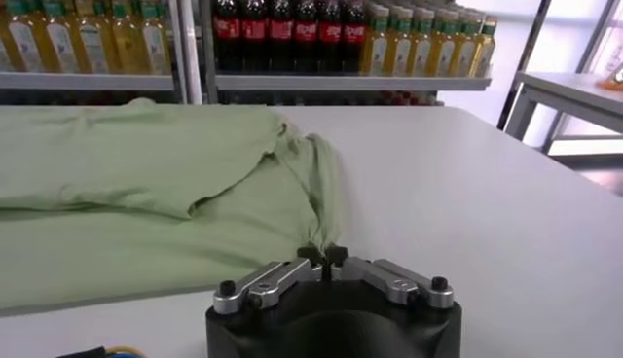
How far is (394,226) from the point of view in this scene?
0.267 metres

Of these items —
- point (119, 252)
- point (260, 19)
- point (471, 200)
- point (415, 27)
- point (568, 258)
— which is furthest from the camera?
point (415, 27)

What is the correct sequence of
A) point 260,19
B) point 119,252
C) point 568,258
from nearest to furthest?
point 119,252 < point 568,258 < point 260,19

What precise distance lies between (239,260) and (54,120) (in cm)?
32.0

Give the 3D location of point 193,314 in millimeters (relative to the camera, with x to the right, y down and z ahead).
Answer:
(-70, 76, 184)

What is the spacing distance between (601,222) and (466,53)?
87.1 cm

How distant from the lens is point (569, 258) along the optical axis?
0.248 m

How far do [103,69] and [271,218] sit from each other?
83.7cm

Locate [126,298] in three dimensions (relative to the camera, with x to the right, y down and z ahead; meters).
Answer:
(-0.113, 0.068, 0.190)

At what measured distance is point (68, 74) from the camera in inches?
32.02

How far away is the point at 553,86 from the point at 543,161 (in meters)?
0.564

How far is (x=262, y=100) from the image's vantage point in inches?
45.09

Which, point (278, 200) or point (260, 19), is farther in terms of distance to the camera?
point (260, 19)

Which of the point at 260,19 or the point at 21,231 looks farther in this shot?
the point at 260,19

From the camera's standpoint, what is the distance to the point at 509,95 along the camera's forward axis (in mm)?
1011

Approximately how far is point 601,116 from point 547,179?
532 mm

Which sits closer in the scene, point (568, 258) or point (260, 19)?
point (568, 258)

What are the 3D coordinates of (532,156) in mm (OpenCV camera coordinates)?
(273, -34, 402)

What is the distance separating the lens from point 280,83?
0.928 metres

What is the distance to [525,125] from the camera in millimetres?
951

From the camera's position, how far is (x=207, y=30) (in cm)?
82.5

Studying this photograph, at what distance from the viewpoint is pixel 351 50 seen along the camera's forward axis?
3.112ft

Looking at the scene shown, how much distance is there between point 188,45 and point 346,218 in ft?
2.201
